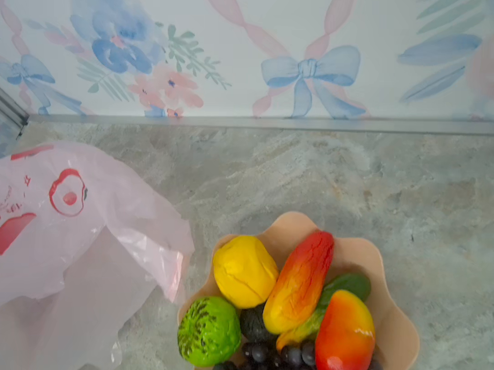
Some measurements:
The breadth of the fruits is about 48 millimetres.
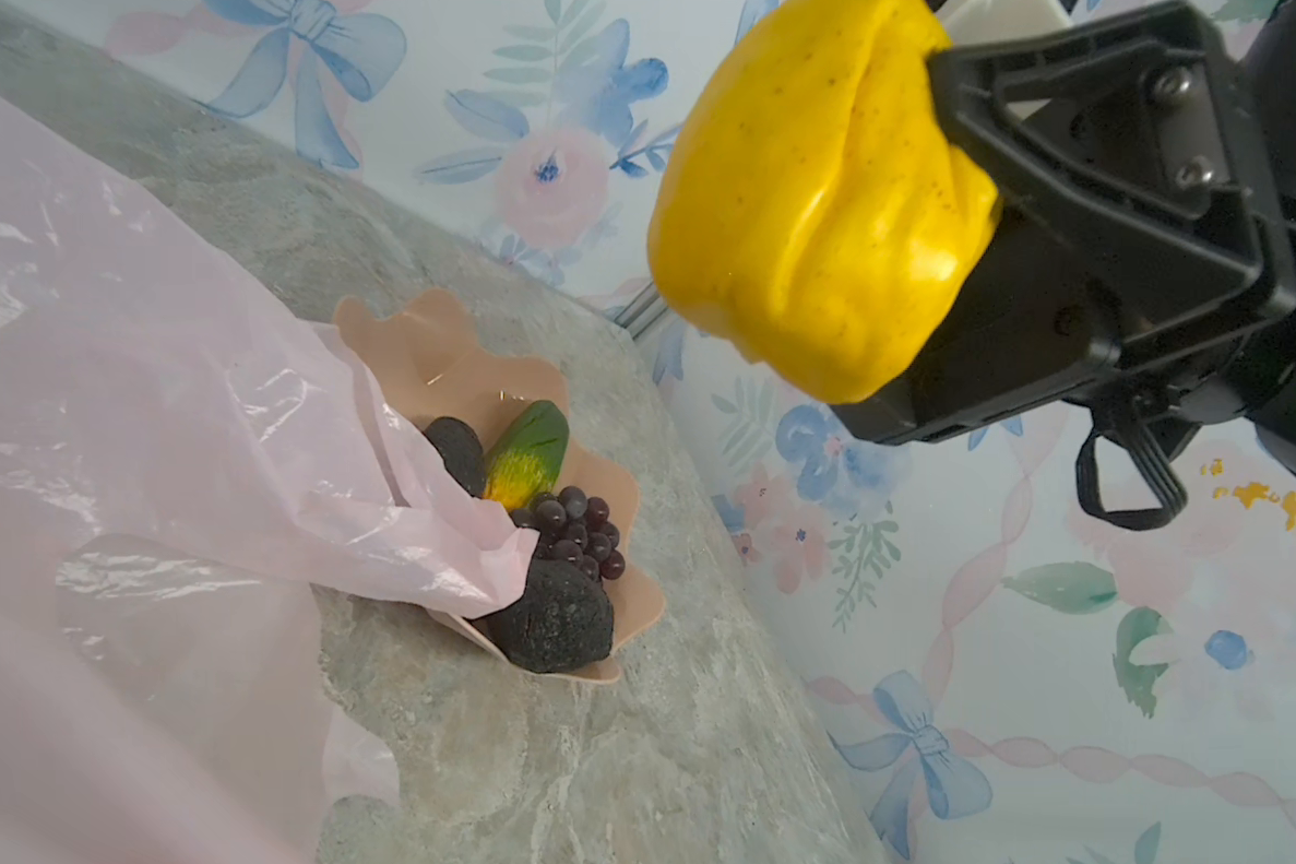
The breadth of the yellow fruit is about 65 millimetres.
